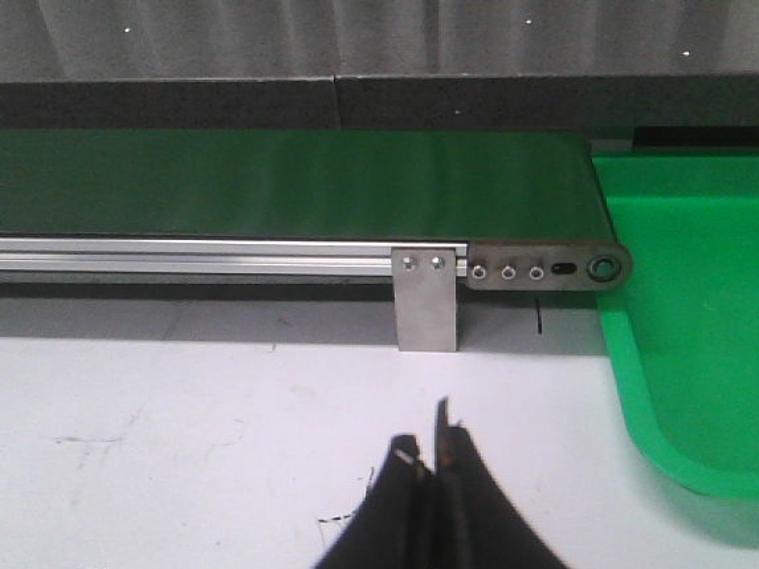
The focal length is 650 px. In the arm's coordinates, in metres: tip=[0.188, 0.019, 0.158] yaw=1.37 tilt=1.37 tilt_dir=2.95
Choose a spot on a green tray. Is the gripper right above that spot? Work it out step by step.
Green tray: pixel (735, 333)
Going straight down, the gripper lands: below the picture
Gap right in the picture: about 0.167 m
Gap up in the picture: about 0.223 m
Picture right, in the arm's axes = (cos(yaw), sin(yaw)) = (cos(1.37), sin(1.37)) = (0.199, 0.980)
Picture up, in the arm's axes = (-sin(yaw), cos(yaw)) = (-0.980, 0.199)
Move = gap right * picture right + gap up * picture up = 0.167 * (0.199, 0.980) + 0.223 * (-0.980, 0.199) = (-0.185, 0.208) m
New position = tip + move = (0.188, 0.019) + (-0.185, 0.208) = (0.003, 0.227) m
Distance to move = sqrt((-0.185)^2 + 0.208^2) = 0.278 m
Lined up (within 0.02 m)? 0.278 >= 0.02, so no
